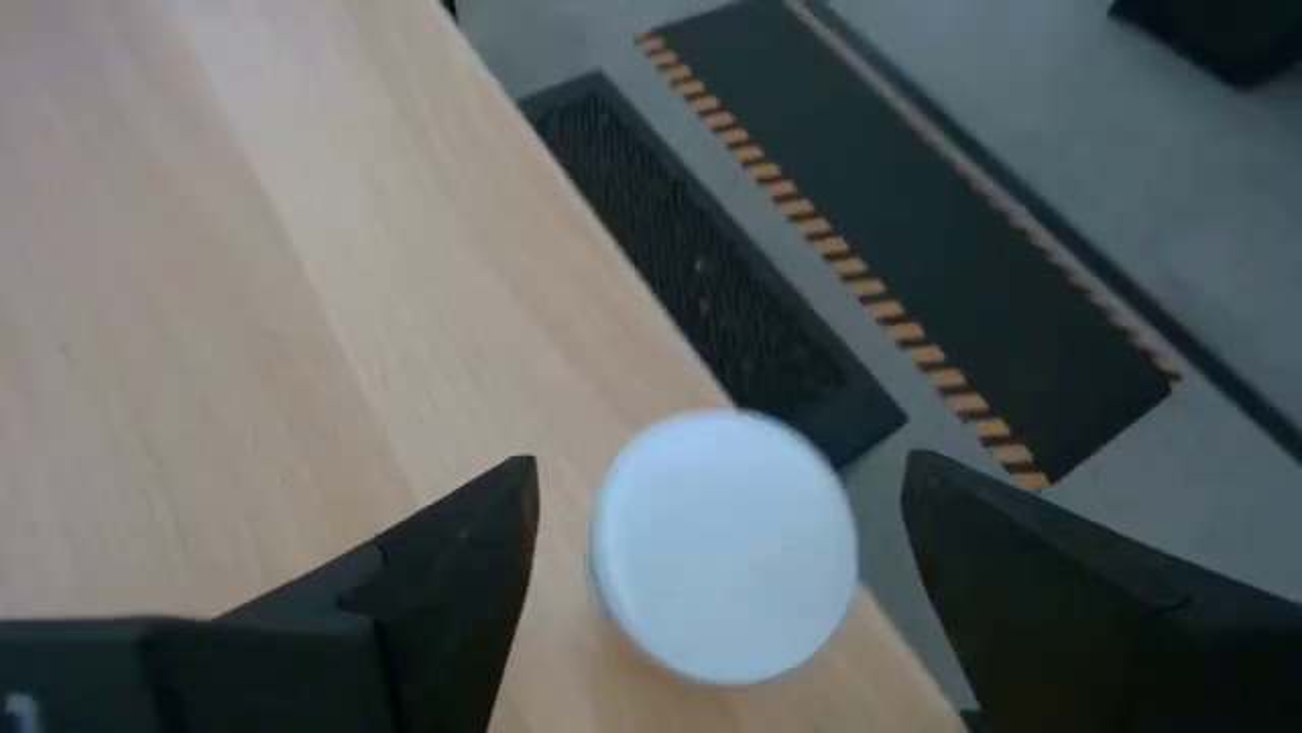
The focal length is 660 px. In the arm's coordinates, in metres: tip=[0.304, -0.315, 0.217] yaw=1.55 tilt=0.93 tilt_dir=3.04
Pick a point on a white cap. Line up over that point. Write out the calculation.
White cap: pixel (721, 542)
Going straight down, the gripper lands at: (722, 481)
Gap right in the image ≈ 0.000 m
Gap up in the image ≈ -0.010 m
Image right, in the arm's axes = (cos(yaw), sin(yaw)) = (cos(1.55), sin(1.55)) = (0.021, 1.000)
Image up, in the arm's axes = (-sin(yaw), cos(yaw)) = (-1.000, 0.021)
Move = gap right × image right + gap up × image up = 0.000 × (0.021, 1.000) + (-0.010) × (-1.000, 0.021) = (0.010, 0.000) m
Goal = tip + move = (0.304, -0.315) + (0.010, 0.000) = (0.314, -0.315) m
Length of the move = √(0.010² + 0.000²) = 0.010 m
Lined up to begin with (within 0.02 m)? 0.010 < 0.02, so yes
